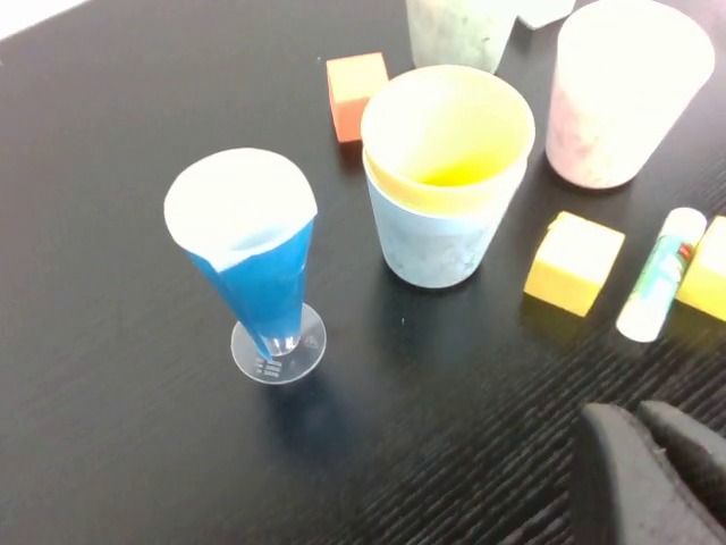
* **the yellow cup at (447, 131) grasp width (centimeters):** 7.7
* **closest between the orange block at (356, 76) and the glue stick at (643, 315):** glue stick
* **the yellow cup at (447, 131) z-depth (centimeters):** 35.5
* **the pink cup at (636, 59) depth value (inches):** 15.9
